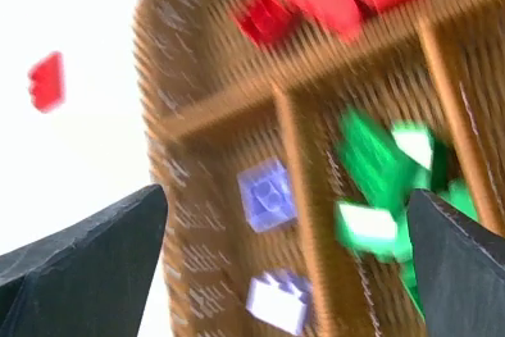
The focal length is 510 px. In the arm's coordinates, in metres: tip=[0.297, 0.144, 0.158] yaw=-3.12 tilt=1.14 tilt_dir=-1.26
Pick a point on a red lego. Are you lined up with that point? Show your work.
Red lego: at (45, 76)
Spot straight below the gripper: (439, 213)
Error right in the picture ≈ -0.382 m
Error up in the picture ≈ 0.138 m
Picture right, in the arm's axes = (cos(yaw), sin(yaw)) = (cos(-3.12), sin(-3.12)) = (-1.000, -0.022)
Picture up, in the arm's axes = (-sin(yaw), cos(yaw)) = (0.022, -1.000)
Move = error right × picture right + error up × picture up = -0.382 × (-1.000, -0.022) + 0.138 × (0.022, -1.000) = (0.385, -0.130) m
Goal = tip + move = (0.297, 0.144) + (0.385, -0.130) = (0.682, 0.014) m
Length of the move = √(0.385² + (-0.130)²) = 0.406 m
Lined up (within 0.02 m)? 0.406 ≥ 0.02, so no
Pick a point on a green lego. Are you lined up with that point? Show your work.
Green lego: at (382, 171)
Spot straight below the gripper: (439, 213)
Error right in the picture ≈ -0.016 m
Error up in the picture ≈ 0.020 m
Picture right, in the arm's axes = (cos(yaw), sin(yaw)) = (cos(-3.12), sin(-3.12)) = (-1.000, -0.022)
Picture up, in the arm's axes = (-sin(yaw), cos(yaw)) = (0.022, -1.000)
Move = error right × picture right + error up × picture up = -0.016 × (-1.000, -0.022) + 0.020 × (0.022, -1.000) = (0.016, -0.020) m
Goal = tip + move = (0.297, 0.144) + (0.016, -0.020) = (0.313, 0.124) m
Length of the move = √(0.016² + (-0.020)²) = 0.026 m
Lined up (within 0.02 m)? 0.026 ≥ 0.02, so no
